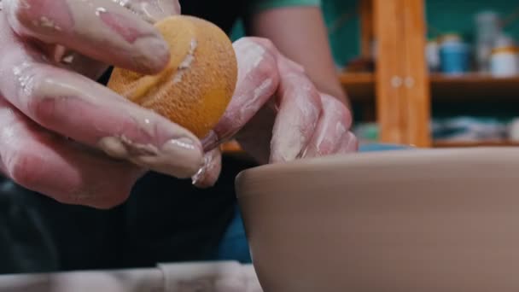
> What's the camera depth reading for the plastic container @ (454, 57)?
About 2.20m.
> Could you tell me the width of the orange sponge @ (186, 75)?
About 0.06m.
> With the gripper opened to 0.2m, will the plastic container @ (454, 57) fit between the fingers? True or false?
True.
